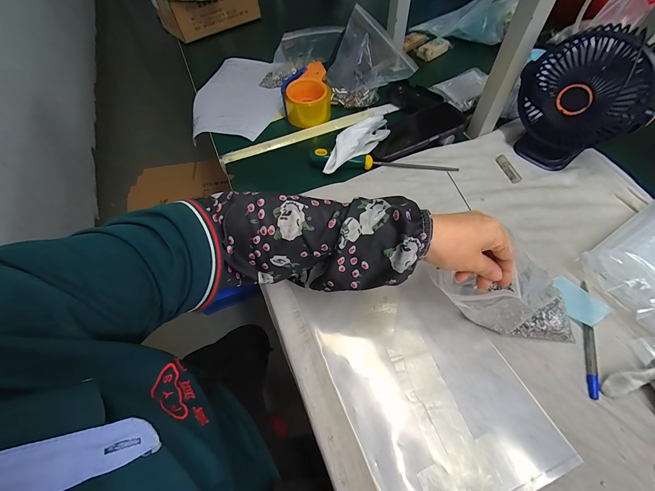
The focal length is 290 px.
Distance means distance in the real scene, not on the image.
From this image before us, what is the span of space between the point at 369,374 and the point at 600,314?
28.2 cm

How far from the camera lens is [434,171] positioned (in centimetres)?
48.5

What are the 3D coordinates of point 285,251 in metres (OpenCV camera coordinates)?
(-0.040, 0.006, 0.274)

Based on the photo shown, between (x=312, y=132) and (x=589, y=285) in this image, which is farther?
(x=312, y=132)

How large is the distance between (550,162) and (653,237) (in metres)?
0.185

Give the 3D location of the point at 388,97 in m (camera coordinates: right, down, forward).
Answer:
(0.128, -0.310, 0.602)

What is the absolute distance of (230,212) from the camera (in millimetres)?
259

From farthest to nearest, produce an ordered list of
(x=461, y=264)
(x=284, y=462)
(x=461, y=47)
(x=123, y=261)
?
(x=461, y=47) → (x=284, y=462) → (x=461, y=264) → (x=123, y=261)

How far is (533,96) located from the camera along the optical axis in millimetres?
439

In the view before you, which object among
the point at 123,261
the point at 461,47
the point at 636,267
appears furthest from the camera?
the point at 461,47

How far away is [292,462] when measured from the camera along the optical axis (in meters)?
0.524

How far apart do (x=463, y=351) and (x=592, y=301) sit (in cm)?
17.3

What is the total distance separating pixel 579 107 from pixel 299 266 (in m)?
0.437

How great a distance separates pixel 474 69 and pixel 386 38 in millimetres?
200

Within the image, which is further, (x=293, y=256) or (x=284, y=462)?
(x=284, y=462)

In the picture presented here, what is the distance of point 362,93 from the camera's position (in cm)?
59.2

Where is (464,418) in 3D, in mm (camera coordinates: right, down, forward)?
(141, 178, 297)

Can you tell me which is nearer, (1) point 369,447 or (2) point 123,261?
(2) point 123,261

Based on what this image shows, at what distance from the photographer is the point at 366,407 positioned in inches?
12.00

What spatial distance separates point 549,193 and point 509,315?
0.244 meters

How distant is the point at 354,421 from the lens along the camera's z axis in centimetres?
29.9

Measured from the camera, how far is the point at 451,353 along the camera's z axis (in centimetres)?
33.3

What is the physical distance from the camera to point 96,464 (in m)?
0.148
